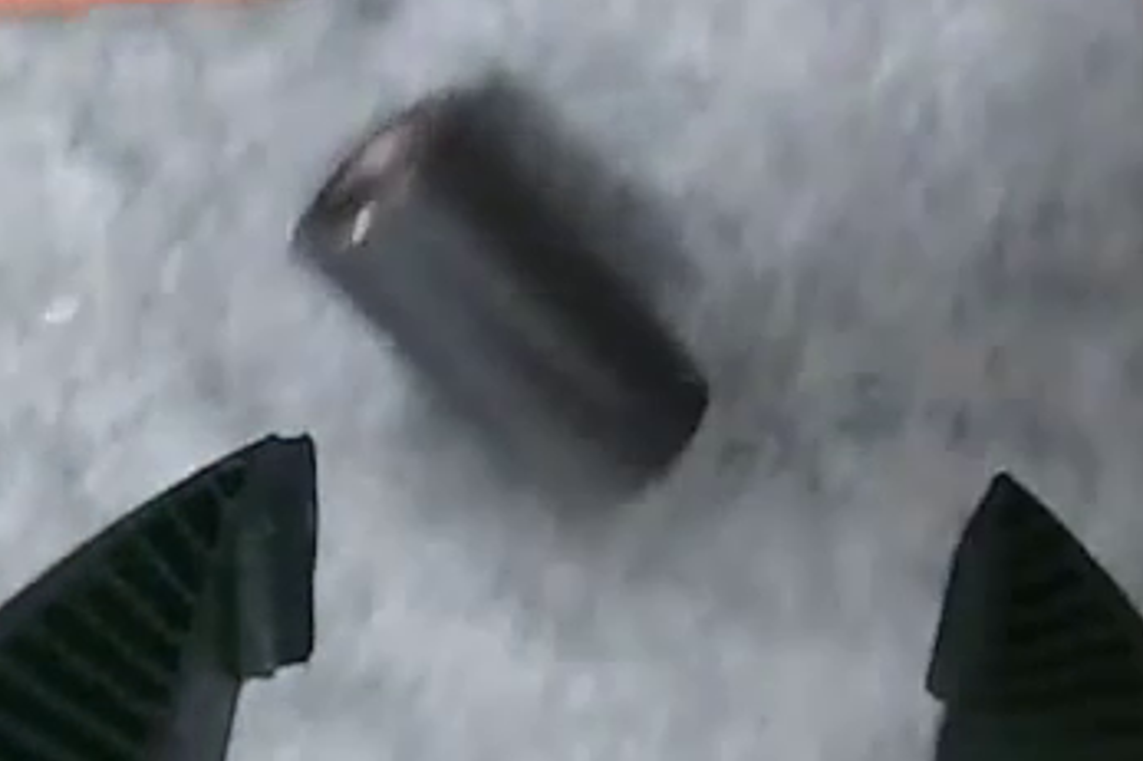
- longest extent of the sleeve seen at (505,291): 4 cm
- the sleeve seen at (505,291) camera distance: 12 cm
